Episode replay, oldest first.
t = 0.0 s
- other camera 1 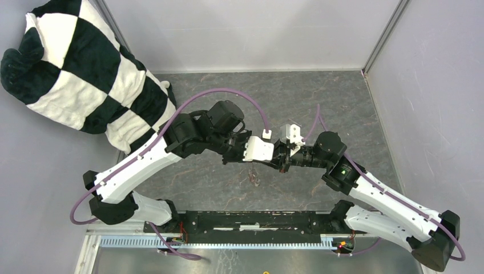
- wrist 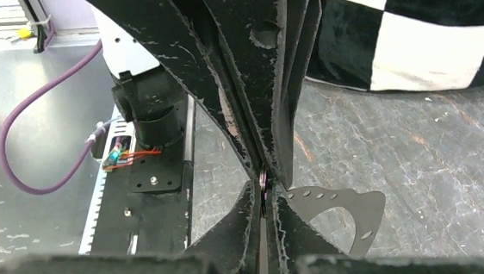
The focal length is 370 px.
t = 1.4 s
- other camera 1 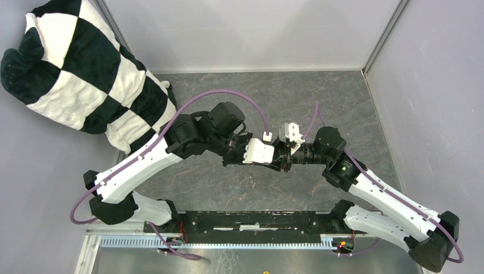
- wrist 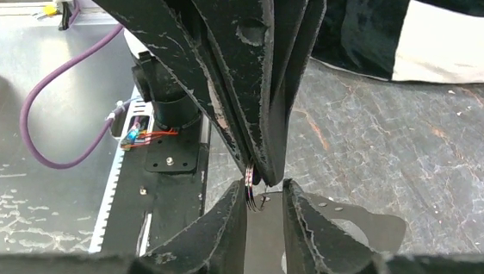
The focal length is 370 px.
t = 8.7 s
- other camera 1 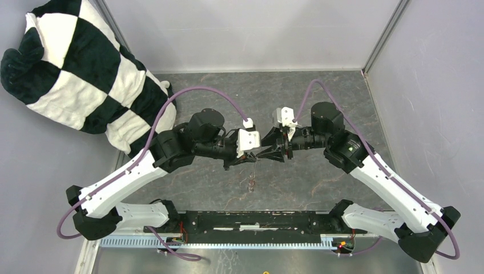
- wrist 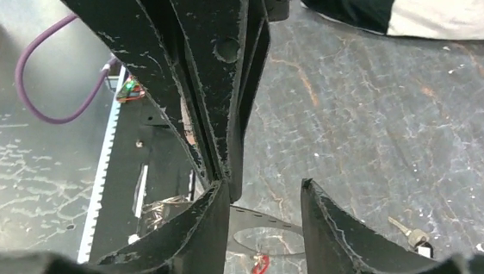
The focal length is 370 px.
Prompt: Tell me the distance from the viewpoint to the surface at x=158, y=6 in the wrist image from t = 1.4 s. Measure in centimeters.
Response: 9.1

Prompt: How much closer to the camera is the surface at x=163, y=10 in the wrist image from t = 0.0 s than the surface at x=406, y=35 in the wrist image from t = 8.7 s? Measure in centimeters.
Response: 49.4

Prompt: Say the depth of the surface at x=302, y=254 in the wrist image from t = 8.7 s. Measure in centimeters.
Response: 43.5

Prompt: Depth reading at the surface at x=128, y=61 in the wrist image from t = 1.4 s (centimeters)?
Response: 66.5

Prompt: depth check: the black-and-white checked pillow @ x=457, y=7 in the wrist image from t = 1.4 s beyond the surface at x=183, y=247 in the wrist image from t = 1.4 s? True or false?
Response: True

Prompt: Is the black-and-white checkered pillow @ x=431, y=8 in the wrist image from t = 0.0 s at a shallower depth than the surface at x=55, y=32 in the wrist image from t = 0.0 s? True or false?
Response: True

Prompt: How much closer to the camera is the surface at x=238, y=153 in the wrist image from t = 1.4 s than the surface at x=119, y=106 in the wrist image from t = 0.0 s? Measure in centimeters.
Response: 32.1

